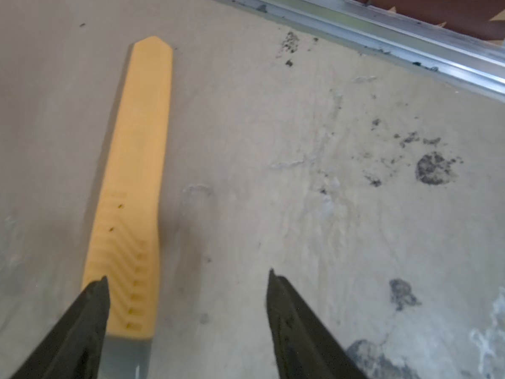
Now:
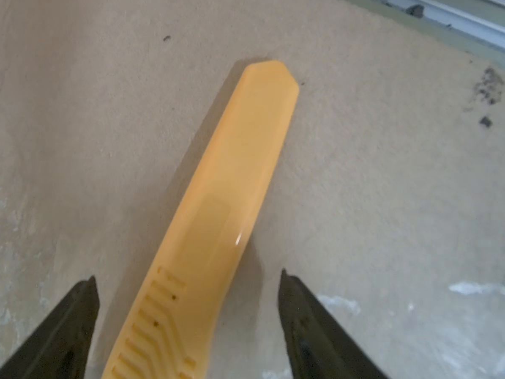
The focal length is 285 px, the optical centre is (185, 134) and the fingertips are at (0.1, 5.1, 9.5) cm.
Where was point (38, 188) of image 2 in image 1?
out of view
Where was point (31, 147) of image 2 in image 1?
out of view
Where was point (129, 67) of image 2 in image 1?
[54, 45]
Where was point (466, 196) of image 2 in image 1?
[279, 109]
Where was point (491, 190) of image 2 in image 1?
[293, 103]
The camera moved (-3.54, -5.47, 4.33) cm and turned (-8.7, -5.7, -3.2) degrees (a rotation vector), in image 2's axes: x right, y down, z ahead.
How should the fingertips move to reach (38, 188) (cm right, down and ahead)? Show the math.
Match in image 1: out of view, so can't triangulate
Depth ≈ 13.4 cm
Right of the camera = (x − centre x) × depth / focal length = (38 − 185) × 13.4 / 285 = -6.9 cm
Down from the camera = (y − centre y) × depth / focal length = (188 − 134) × 13.4 / 285 = 2.5 cm
Offset = (right, down, depth) − fingertips = (-6.9, 2.5, 13.4) − (0.1, 5.1, 9.5) = (-7.0, -2.6, 3.9) cm
Between the fingers? no
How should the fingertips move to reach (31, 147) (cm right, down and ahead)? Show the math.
Match in image 1: out of view, so can't triangulate
Depth ≈ 13.8 cm
Right of the camera = (x − centre x) × depth / focal length = (31 − 185) × 13.8 / 285 = -7.5 cm
Down from the camera = (y − centre y) × depth / focal length = (147 − 134) × 13.8 / 285 = 0.6 cm
Offset = (right, down, depth) − fingertips = (-7.5, 0.6, 13.8) − (0.1, 5.1, 9.5) = (-7.6, -4.5, 4.3) cm
Between the fingers? no
